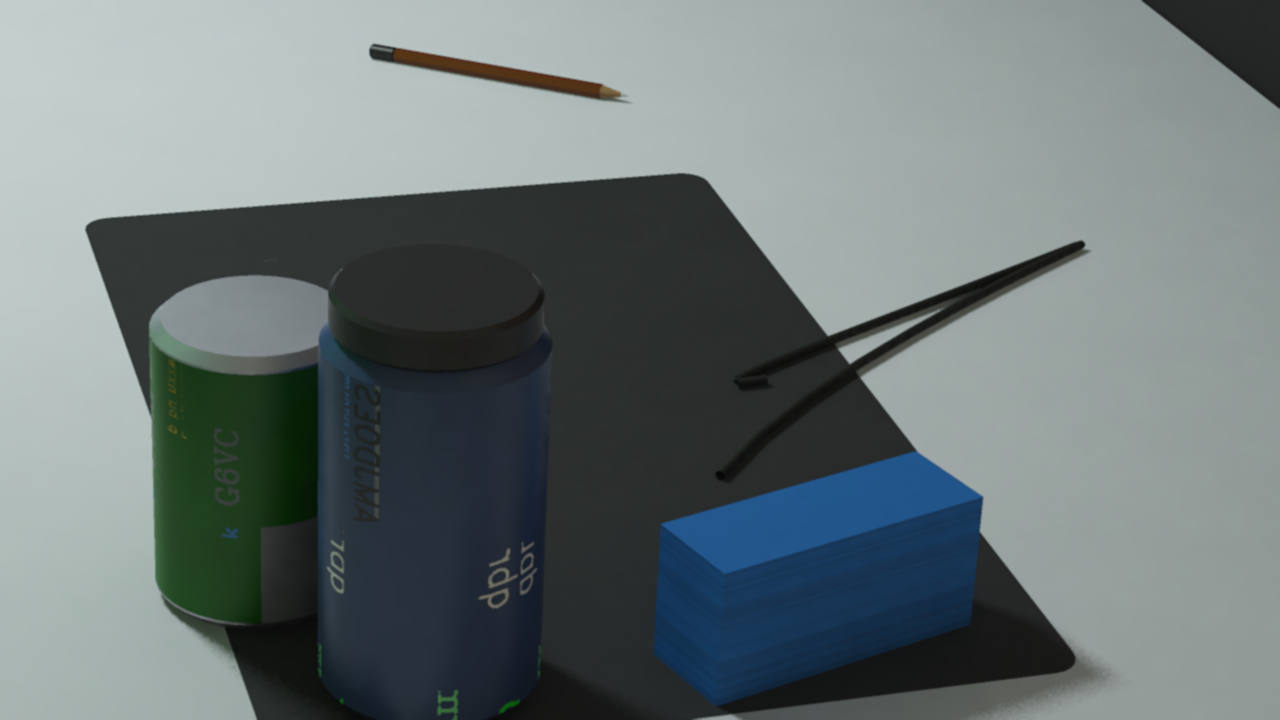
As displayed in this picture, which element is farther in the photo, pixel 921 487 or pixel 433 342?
pixel 921 487

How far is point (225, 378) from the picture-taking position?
1.13m

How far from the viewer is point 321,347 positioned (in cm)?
108.2

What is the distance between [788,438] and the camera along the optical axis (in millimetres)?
1327

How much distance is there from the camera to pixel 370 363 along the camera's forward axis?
1064 millimetres

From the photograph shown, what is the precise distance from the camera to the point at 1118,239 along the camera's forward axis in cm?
152.1

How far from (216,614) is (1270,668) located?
382 millimetres

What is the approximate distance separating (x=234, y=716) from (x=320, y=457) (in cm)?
9.9

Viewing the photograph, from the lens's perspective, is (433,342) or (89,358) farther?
(89,358)

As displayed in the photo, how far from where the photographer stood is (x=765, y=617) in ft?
3.74

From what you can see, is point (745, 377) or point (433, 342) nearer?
point (433, 342)

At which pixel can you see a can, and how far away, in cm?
[237, 450], 113.9 cm

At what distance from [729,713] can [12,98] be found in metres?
0.64

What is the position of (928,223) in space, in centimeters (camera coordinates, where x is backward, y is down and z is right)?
(-152.7, -6.4, 13.5)

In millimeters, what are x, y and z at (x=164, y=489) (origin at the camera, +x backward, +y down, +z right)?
(-1163, 46, -170)

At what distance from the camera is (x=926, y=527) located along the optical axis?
3.830ft

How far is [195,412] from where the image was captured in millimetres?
1137

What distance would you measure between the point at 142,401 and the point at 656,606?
0.908 feet

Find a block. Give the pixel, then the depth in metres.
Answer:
(815, 576), 1.146 metres
